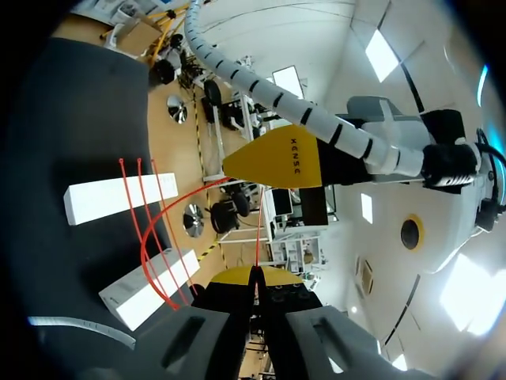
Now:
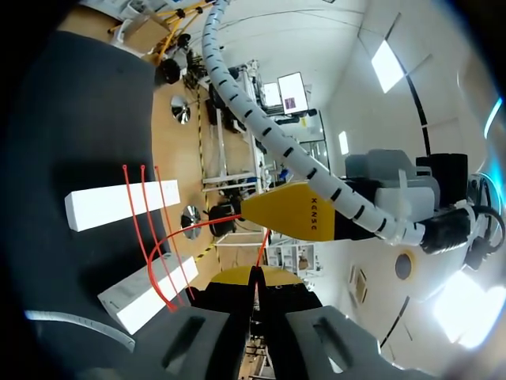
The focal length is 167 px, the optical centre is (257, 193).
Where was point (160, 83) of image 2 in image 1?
[154, 84]
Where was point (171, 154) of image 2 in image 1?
[170, 154]
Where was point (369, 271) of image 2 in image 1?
[374, 262]
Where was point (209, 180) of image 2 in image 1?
[210, 178]
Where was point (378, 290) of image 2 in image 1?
[384, 281]
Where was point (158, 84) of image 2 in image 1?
[153, 85]
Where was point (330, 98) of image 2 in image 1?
[327, 91]
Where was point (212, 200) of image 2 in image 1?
[213, 198]
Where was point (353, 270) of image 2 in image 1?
[359, 261]
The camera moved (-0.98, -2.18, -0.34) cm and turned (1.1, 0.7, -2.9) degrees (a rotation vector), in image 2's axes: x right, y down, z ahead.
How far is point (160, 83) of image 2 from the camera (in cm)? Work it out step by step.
In image 1: (154, 84)
Lens distortion: too large to triangulate
Estimated depth ~ 119.7 cm
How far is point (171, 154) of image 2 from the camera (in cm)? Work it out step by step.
In image 1: (170, 154)
Lens distortion: too large to triangulate
Estimated depth ~ 150.8 cm
